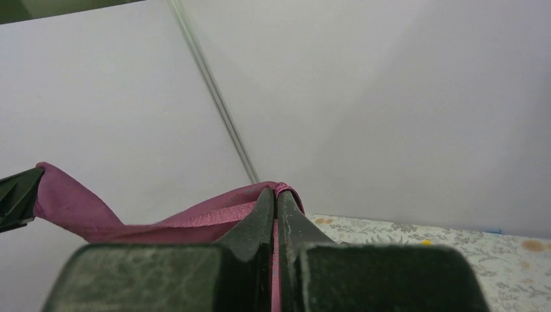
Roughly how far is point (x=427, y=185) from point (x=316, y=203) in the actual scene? 42.3 centimeters
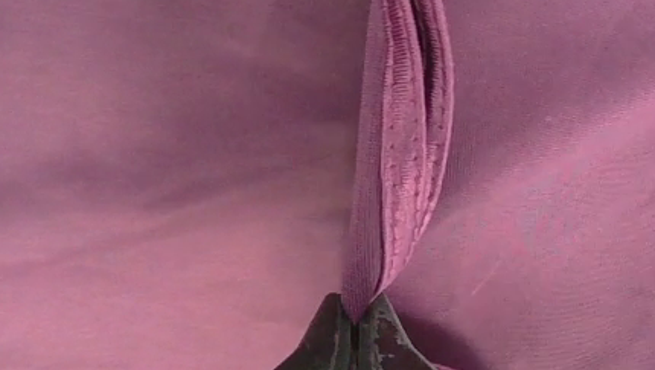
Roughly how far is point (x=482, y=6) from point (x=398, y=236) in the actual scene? 5.1 centimeters
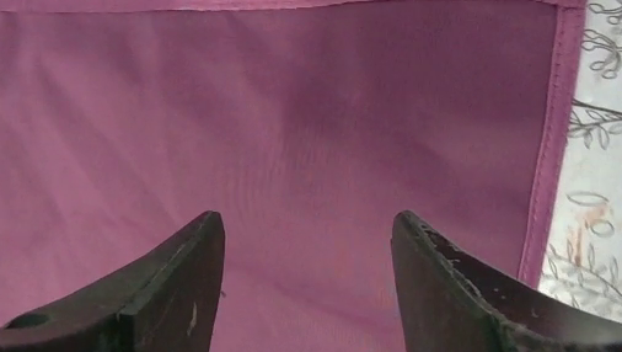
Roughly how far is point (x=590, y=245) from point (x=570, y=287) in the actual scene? 1.8 centimeters
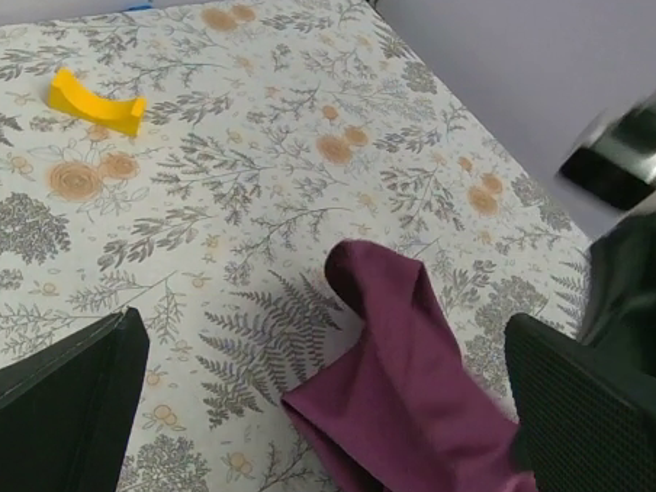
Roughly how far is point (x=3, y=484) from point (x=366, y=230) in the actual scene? 52.0 centimeters
